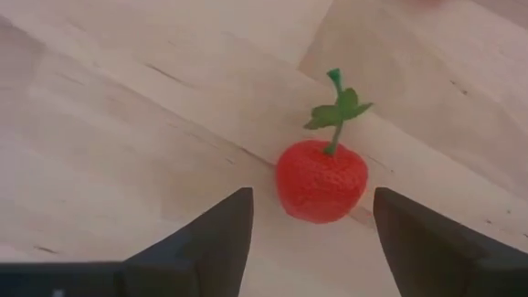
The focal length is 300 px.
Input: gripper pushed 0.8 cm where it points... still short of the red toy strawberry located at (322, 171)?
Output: yes
